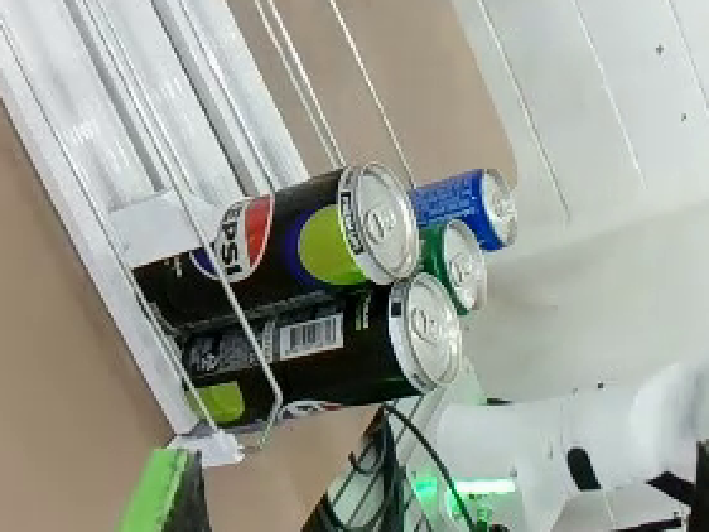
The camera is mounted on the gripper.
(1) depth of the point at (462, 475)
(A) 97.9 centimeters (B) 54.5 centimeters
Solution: A
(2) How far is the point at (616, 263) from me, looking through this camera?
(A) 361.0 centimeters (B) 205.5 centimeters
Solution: B
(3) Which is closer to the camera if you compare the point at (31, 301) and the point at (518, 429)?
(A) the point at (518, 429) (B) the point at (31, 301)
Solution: B
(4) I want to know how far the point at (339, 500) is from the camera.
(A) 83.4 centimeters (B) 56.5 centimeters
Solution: A
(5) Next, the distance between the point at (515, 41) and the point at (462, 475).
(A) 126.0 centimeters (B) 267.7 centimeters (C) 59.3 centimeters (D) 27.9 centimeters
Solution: A
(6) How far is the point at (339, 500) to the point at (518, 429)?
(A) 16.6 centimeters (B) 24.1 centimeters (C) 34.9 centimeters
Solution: B
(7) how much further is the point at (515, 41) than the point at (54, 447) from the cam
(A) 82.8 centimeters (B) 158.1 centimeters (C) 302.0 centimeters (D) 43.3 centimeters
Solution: B
